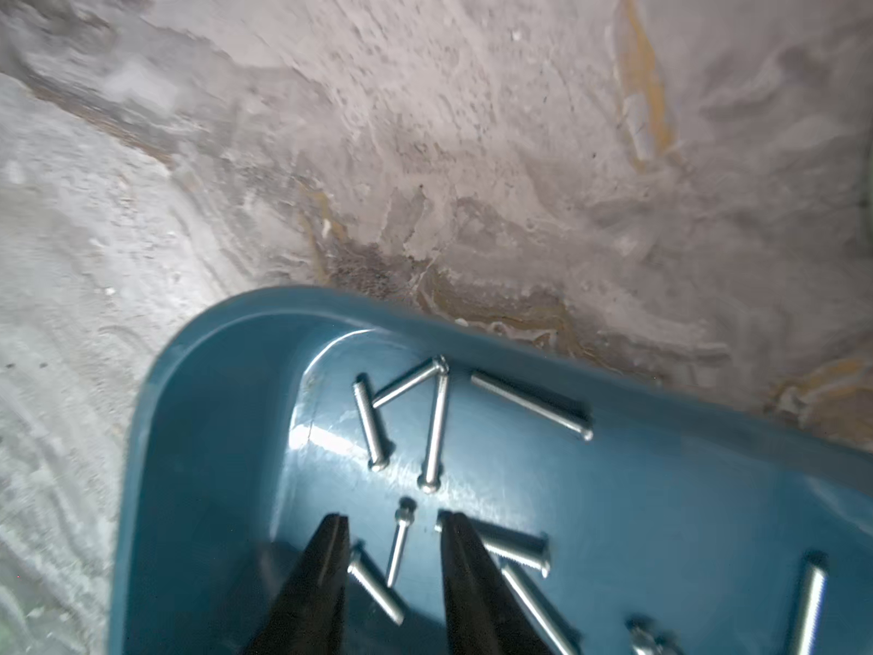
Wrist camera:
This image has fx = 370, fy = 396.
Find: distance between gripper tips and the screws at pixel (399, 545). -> 65 mm
